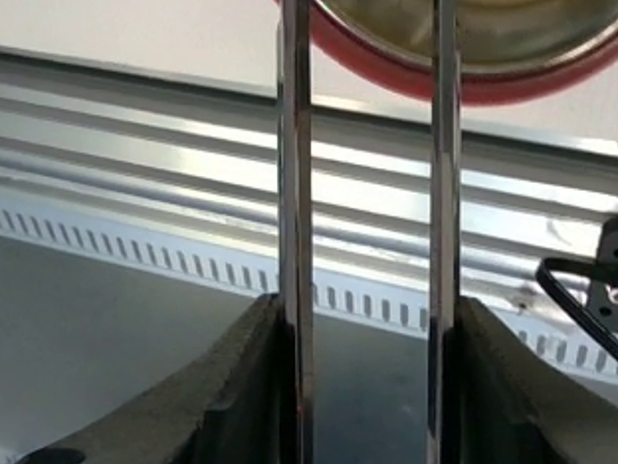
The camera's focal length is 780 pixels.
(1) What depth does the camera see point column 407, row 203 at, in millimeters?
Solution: around 387 millimeters
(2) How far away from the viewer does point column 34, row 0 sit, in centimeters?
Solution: around 39.5 centimeters
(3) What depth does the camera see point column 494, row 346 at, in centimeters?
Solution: around 11.1 centimeters
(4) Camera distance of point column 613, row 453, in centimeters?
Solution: around 7.3 centimeters
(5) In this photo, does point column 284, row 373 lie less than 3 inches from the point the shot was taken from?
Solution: no
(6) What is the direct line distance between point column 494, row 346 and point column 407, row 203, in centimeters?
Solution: around 27.8 centimeters
